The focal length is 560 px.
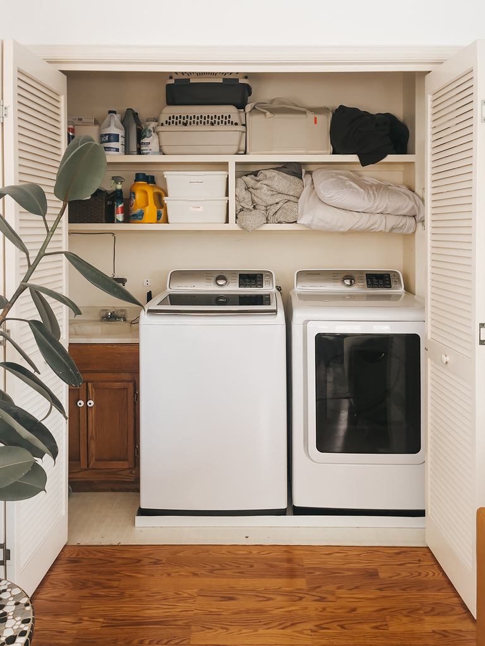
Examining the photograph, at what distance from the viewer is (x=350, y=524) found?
8.48 ft

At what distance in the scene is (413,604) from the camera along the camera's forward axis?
1999 mm

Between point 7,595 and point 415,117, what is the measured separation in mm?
2706

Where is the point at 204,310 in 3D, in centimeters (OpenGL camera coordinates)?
(-17, 6, -255)

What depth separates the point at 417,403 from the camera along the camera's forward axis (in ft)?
8.41

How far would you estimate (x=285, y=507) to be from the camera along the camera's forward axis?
8.54 feet

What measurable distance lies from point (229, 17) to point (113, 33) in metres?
0.44

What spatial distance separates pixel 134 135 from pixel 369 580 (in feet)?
7.96

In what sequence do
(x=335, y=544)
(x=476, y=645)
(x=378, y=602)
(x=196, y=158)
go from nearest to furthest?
(x=476, y=645) → (x=378, y=602) → (x=335, y=544) → (x=196, y=158)

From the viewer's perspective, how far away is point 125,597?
205 cm

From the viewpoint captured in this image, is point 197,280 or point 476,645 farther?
point 197,280

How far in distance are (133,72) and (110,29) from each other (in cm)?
103

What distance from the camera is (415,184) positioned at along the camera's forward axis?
9.62ft

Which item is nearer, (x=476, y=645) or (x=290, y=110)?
(x=476, y=645)

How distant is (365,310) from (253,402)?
2.15 ft

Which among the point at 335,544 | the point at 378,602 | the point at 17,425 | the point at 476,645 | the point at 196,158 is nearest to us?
the point at 17,425

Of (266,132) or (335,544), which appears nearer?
(335,544)

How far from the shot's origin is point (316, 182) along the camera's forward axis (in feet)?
9.46

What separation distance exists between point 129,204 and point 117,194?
0.08 metres

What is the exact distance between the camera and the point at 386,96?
3145 millimetres

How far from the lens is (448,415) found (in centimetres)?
210

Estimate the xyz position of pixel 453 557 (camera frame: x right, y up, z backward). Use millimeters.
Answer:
(772, -859, -2059)

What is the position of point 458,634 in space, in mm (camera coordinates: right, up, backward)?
(703, -1017, -1830)
